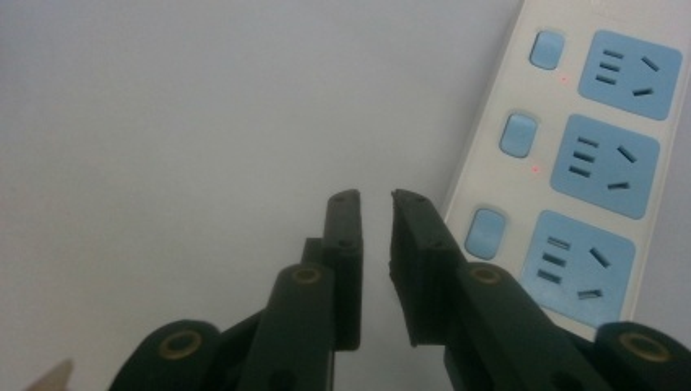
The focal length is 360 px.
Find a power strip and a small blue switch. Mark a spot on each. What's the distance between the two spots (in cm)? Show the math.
Power strip: at (553, 206), depth ≈ 13.0 cm
Small blue switch: at (548, 48), depth ≈ 14.8 cm
Offset across the image ≈ 6.7 cm
Depth offset = 14.8 - 13.0 = 1.8 cm
Distance = √(offset across the image² + depth offset²) = √(6.7² + 1.8²) = 6.9 cm
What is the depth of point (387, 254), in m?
0.159
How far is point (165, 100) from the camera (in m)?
0.185
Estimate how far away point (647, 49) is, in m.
0.144
